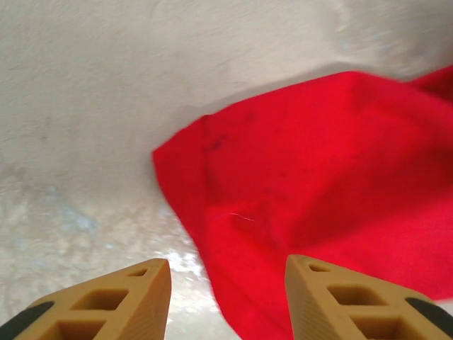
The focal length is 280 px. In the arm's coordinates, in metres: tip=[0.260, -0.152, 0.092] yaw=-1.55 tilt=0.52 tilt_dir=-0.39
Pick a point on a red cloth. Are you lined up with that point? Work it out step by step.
Red cloth: pixel (329, 168)
Spot straight below the gripper: (199, 230)
Error right in the image ≈ 0.078 m
Error up in the image ≈ 0.037 m
Image right, in the arm's axes = (cos(yaw), sin(yaw)) = (cos(-1.55), sin(-1.55)) = (0.021, -1.000)
Image up, in the arm's axes = (-sin(yaw), cos(yaw)) = (1.000, 0.021)
Move = error right × image right + error up × image up = 0.078 × (0.021, -1.000) + 0.037 × (1.000, 0.021) = (0.039, -0.077) m
Goal = tip + move = (0.260, -0.152) + (0.039, -0.077) = (0.299, -0.229) m
Distance to move = √(0.039² + (-0.077)²) = 0.086 m
Lined up (within 0.02 m)? 0.086 ≥ 0.02, so no
